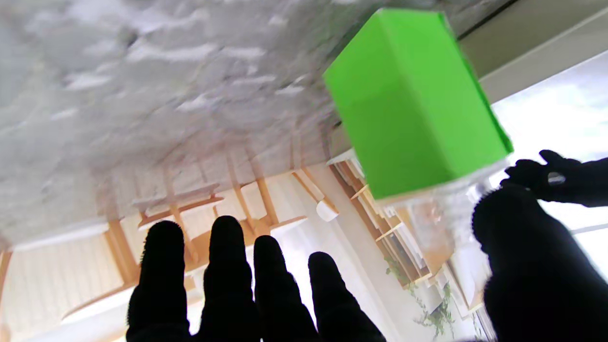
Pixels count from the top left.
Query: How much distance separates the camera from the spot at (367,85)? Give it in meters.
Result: 0.151 meters from the camera.
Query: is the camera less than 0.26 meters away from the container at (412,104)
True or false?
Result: True
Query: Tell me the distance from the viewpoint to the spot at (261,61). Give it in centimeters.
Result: Depth: 15.3 centimeters.
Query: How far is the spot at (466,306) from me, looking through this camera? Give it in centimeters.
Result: About 67.7 centimeters from the camera.
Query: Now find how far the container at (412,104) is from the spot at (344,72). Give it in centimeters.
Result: Roughly 5.2 centimeters in a straight line.
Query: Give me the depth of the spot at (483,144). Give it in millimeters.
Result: Close to 138 millimeters.
